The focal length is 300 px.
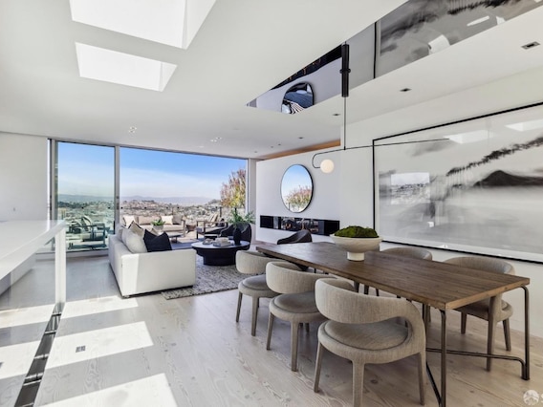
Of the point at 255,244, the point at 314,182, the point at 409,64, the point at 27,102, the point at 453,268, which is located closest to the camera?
the point at 453,268

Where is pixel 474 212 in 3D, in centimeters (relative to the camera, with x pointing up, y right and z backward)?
(-11, 241, -343)

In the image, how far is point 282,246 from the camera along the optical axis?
3624 mm

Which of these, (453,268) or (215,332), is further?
(215,332)

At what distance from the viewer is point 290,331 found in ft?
10.3

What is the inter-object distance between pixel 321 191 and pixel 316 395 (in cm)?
497

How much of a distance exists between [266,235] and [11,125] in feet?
19.8

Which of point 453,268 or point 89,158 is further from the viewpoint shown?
point 89,158

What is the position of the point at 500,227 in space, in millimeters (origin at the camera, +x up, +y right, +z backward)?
(-271, 2548, -3209)

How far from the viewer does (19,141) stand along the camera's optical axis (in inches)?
253

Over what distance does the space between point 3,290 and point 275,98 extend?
3.91 metres

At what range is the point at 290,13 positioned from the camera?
2.20m

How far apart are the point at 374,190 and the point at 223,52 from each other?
123 inches

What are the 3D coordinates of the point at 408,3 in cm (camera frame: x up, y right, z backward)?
(181, 124, -263)

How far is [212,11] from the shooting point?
7.25 ft

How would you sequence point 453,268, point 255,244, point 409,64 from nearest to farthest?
point 453,268 → point 409,64 → point 255,244

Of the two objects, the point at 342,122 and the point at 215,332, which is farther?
the point at 342,122

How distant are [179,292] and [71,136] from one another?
15.2 feet

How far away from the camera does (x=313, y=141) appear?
7093 mm

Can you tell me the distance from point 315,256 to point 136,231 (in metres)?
3.70

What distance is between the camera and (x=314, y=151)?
279 inches

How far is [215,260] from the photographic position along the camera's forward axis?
5.93 m

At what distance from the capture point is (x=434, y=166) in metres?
3.86
